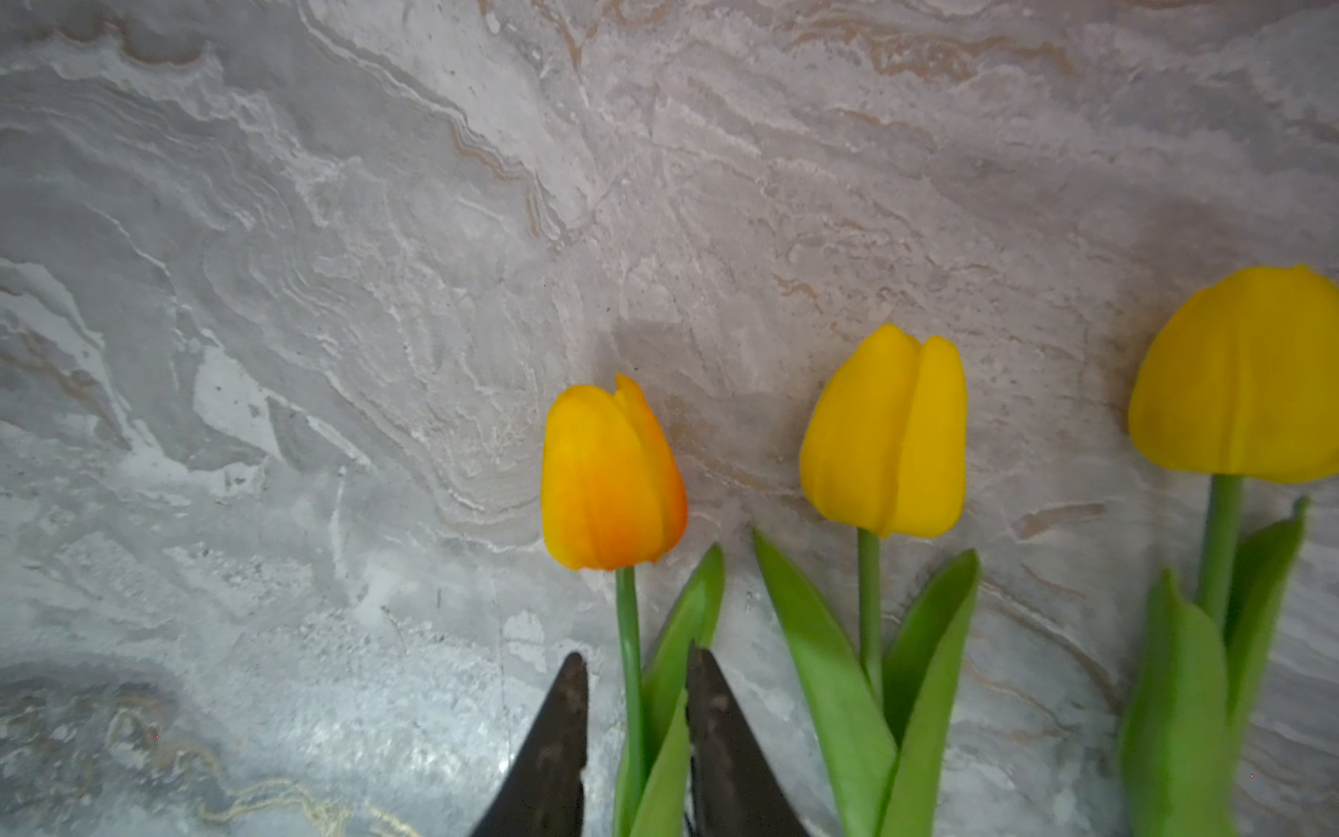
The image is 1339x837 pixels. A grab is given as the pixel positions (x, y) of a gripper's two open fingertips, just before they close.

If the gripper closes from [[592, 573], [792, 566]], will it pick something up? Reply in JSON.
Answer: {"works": false, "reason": "misses"}

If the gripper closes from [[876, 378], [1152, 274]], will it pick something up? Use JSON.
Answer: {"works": false, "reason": "finger_hits_object"}

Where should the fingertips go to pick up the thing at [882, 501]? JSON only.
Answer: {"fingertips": [[737, 425], [974, 405]]}

